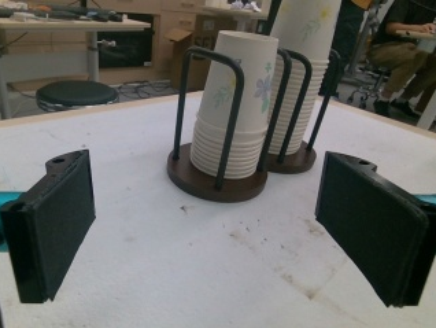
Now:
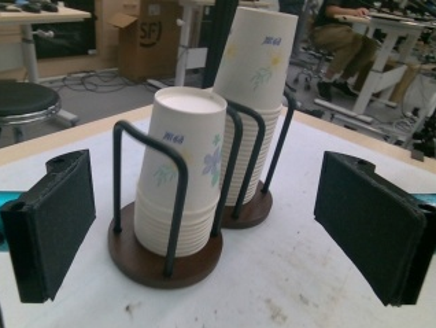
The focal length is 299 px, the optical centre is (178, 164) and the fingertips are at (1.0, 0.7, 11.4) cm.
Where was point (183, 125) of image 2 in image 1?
[241, 49]
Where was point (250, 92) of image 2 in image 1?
[299, 42]
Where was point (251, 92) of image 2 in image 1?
[301, 42]
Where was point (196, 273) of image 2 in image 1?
[243, 192]
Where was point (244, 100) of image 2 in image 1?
[294, 49]
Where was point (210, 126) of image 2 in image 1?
[264, 53]
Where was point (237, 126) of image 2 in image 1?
[287, 63]
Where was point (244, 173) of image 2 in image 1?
[289, 122]
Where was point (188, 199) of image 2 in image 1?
[240, 119]
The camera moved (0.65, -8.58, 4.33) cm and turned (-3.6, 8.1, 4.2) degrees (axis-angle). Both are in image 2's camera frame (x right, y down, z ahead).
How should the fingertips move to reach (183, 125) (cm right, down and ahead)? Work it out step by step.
In image 1: (241, 49)
Lens distortion: small
With the camera's turn undone = (241, 49) rotated by (3.6, -8.1, -4.2) degrees = (190, 26)
Shift in y = 26 − 125 = -99 px
Pixels from centre = 26 − 164 = -138 px
Depth = (focal length × move down − pixels from centre × move ahead) / shift = (299 × (-8.58) − (-138) × 4.33) / (-99) = (-2565.42 − (-597.54)) / (-99) = -1967.88 / (-99) = 19.9 cm
Right of the camera = (x − centre x) × depth / focal length = (183 − 178) × 19.9 / 299 = 0.3 cm
Down from the camera = (y − centre y) × depth / focal length = (125 − 164) × 19.9 / 299 = -2.6 cm
Offset = (right, down, depth) − fingertips = (0.3, -2.6, 19.9) − (1.0, 0.7, 11.4) = (-0.7, -3.3, 8.5) cm
If I closed now, would that point be between the fingertips? no
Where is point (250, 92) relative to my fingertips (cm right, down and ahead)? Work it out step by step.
In image 1: (299, 42)
Lens distortion: small
With the camera's turn undone = (299, 42) rotated by (3.6, -8.1, -4.2) degrees = (245, 18)
Shift in y = 18 − 92 = -74 px
Pixels from centre = 18 − 164 = -146 px
Depth = (focal length × move down − pixels from centre × move ahead) / shift = (299 × (-8.58) − (-146) × 4.33) / (-74) = (-2565.42 − (-632.18)) / (-74) = -1933.24 / (-74) = 26.1 cm
Right of the camera = (x − centre x) × depth / focal length = (250 − 178) × 26.1 / 299 = 6.3 cm
Down from the camera = (y − centre y) × depth / focal length = (92 − 164) × 26.1 / 299 = -6.3 cm
Offset = (right, down, depth) − fingertips = (6.3, -6.3, 26.1) − (1.0, 0.7, 11.4) = (5.3, -7.0, 14.7) cm
If I closed now, would that point be between the fingertips? no
